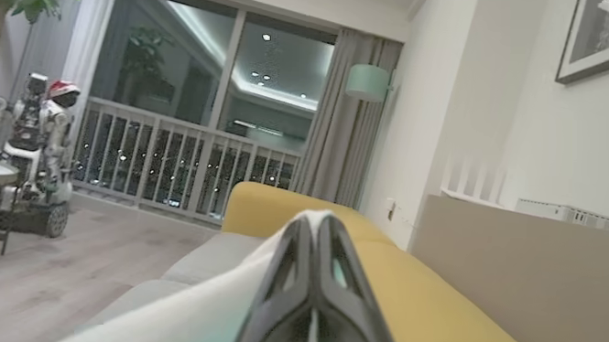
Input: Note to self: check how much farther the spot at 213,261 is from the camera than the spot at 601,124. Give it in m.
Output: around 0.67 m
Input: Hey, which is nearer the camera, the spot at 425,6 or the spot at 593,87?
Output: the spot at 593,87
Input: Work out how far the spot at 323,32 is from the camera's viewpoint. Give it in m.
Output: around 4.03 m
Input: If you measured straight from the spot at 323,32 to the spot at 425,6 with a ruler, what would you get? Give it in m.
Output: around 1.03 m
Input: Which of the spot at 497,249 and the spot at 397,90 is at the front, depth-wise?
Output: the spot at 497,249
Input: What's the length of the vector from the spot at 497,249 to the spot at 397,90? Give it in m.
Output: around 2.42 m
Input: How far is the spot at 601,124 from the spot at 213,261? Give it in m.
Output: around 1.51 m
